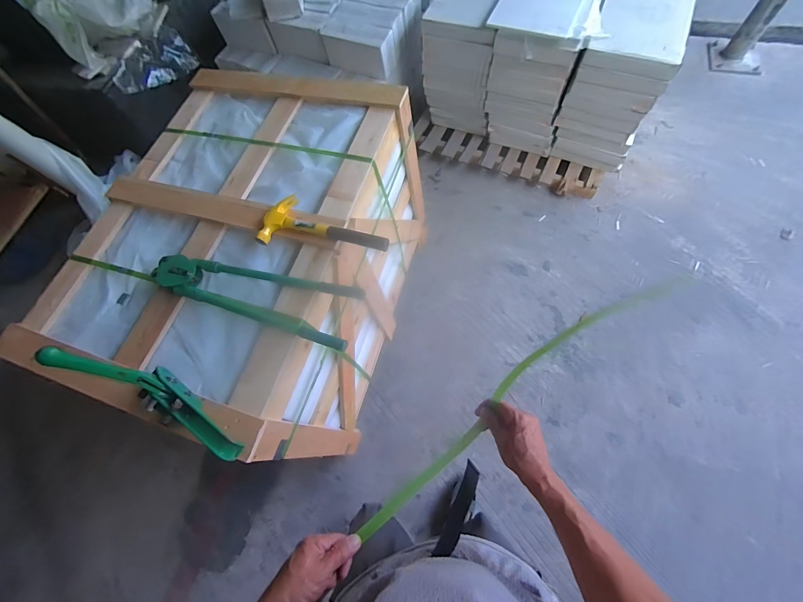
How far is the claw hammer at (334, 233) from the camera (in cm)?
81.5
